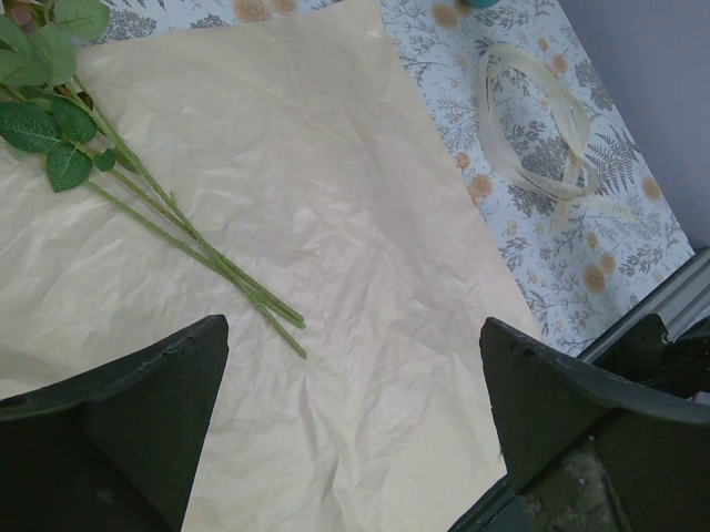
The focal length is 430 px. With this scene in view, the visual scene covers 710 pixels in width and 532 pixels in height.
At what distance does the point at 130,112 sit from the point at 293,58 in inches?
7.07

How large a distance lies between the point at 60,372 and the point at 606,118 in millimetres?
764

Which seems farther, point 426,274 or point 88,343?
point 426,274

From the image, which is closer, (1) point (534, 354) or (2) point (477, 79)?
(1) point (534, 354)

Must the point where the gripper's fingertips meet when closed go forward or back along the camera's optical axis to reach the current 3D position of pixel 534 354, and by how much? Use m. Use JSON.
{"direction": "back", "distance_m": 0.043}

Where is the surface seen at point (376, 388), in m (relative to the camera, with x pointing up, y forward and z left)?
(-0.115, 0.419, -0.019)

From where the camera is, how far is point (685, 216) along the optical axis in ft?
2.308

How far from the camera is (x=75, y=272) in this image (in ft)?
1.127

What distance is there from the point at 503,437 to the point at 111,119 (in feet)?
1.333

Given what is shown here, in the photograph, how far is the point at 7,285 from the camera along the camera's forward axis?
0.325 metres

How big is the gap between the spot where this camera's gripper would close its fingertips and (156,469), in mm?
72

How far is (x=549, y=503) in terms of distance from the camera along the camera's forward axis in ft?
0.313

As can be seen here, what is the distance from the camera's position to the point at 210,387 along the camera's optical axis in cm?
13.1

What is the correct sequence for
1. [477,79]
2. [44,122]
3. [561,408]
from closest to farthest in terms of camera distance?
1. [561,408]
2. [44,122]
3. [477,79]

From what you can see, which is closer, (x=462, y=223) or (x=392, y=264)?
(x=392, y=264)

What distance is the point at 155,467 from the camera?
97 mm

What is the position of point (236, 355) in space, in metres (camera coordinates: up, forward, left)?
(-0.074, 0.377, 0.105)

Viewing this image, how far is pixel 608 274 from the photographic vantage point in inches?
23.03

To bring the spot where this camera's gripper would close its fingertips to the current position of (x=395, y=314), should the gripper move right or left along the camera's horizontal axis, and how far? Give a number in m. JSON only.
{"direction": "right", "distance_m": 0.042}

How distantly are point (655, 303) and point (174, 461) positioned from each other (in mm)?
682

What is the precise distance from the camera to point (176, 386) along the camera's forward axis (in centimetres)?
10.7

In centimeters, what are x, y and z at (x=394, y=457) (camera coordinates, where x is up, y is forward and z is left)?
(-17.8, 40.9, -3.6)

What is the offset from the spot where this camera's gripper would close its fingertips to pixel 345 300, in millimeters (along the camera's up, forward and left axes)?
(-11, 279, 9)

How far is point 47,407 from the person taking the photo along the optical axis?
6.9 cm

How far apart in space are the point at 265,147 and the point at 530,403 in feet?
1.255

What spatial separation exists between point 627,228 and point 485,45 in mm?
331

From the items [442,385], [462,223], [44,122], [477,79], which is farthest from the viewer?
[477,79]
